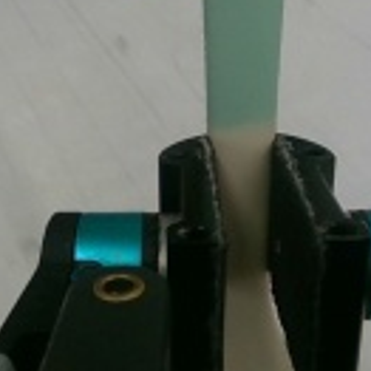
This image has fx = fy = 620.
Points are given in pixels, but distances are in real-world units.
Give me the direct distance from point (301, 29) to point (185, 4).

0.075 m.

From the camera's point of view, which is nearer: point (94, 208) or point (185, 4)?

Point (94, 208).

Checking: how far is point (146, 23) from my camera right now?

0.366 m.

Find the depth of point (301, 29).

0.355 m.

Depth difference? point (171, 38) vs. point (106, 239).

0.277 m.

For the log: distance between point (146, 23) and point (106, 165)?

0.114 m.

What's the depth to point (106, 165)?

0.295 m.

